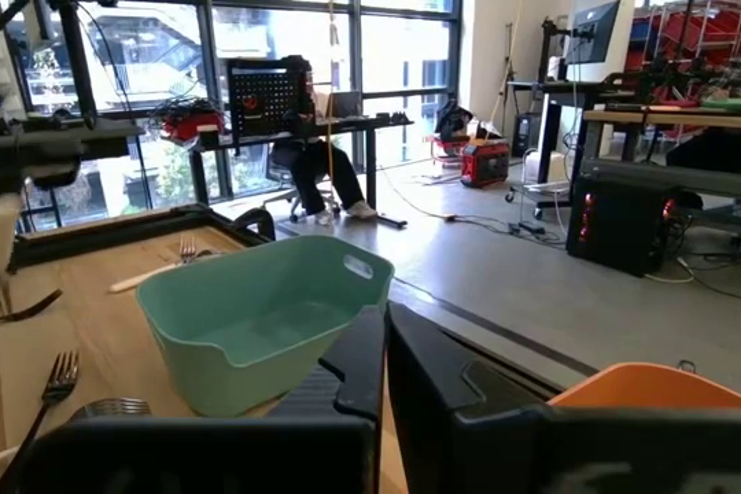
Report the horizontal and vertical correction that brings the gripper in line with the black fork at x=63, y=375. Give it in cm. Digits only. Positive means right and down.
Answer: [-26.1, +19.1]
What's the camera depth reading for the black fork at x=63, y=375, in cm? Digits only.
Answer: 39.8
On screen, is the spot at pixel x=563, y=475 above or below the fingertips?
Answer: below
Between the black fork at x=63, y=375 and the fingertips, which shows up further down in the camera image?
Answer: the black fork at x=63, y=375
